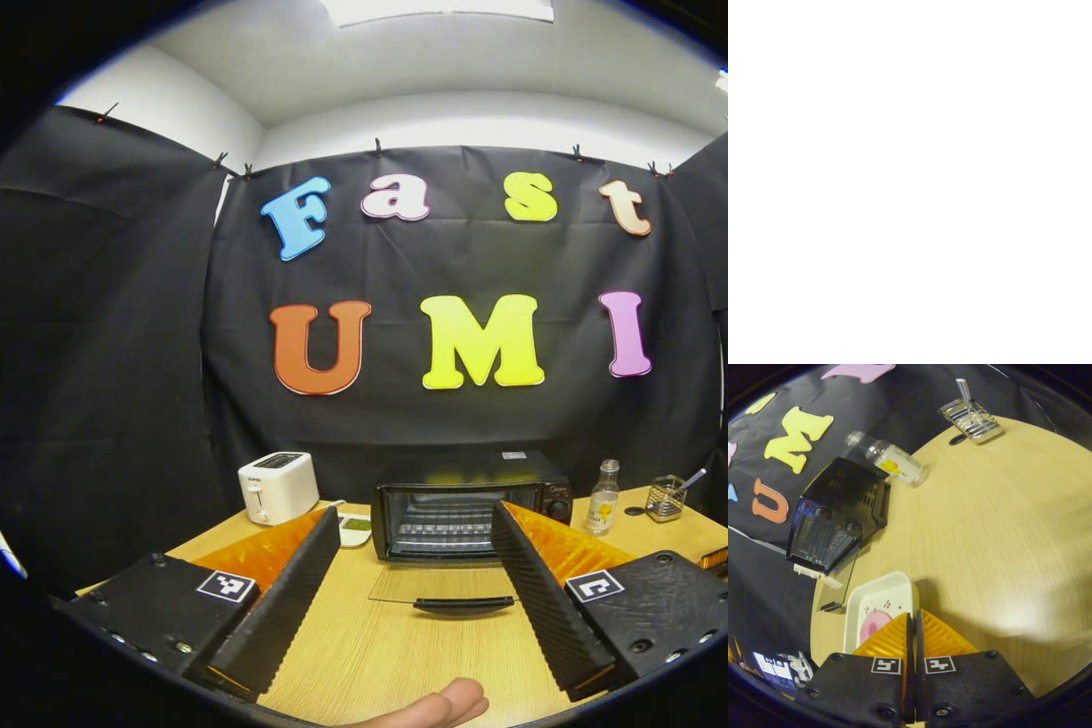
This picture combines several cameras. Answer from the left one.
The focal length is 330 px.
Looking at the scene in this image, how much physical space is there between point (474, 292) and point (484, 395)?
341 mm

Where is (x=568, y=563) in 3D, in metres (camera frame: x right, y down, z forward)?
(0.062, 0.074, 0.069)

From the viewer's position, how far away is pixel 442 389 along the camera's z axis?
2.787 feet

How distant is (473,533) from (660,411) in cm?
70.6

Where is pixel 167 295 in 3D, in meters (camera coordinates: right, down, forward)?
(-0.595, -0.230, 0.816)

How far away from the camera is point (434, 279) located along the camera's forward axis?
90.5 centimetres

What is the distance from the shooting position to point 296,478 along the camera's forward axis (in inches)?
27.63

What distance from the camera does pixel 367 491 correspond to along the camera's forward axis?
0.842 m

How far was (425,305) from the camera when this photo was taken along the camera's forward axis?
89.1 cm

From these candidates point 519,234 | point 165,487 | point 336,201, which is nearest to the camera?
point 165,487

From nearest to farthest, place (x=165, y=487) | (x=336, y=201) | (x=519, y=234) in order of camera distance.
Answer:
1. (x=165, y=487)
2. (x=519, y=234)
3. (x=336, y=201)

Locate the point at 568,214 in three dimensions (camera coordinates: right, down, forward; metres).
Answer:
(0.677, -0.602, 0.840)

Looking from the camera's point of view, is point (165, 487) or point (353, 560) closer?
point (353, 560)

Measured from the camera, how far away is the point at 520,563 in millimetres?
87

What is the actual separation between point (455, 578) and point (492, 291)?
83.0 cm

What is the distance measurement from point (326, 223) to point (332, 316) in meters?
0.371

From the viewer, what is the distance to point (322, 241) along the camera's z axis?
3.192 ft

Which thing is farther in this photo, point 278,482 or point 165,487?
point 165,487

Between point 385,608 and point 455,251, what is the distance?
3.329 ft

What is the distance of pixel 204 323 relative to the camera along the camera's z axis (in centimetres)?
97.1

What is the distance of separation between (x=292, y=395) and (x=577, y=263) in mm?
984

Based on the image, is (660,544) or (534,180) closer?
(660,544)

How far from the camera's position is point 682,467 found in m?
0.543
